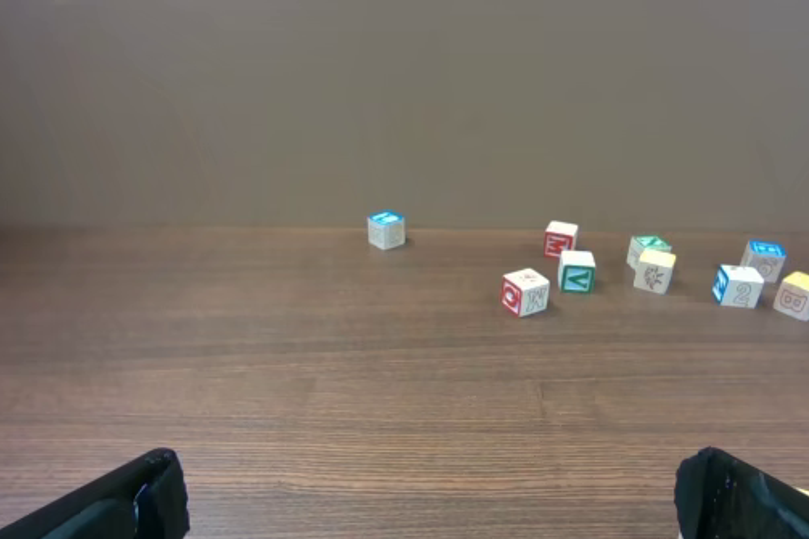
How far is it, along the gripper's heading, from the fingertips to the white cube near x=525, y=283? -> 337 millimeters
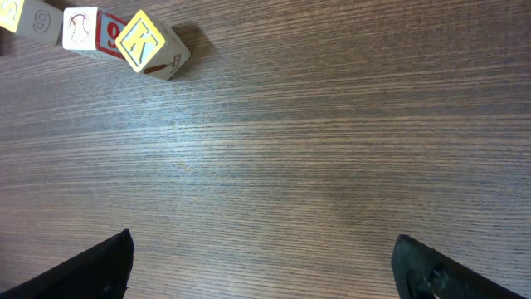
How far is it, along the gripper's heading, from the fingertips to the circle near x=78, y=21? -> 134 millimeters
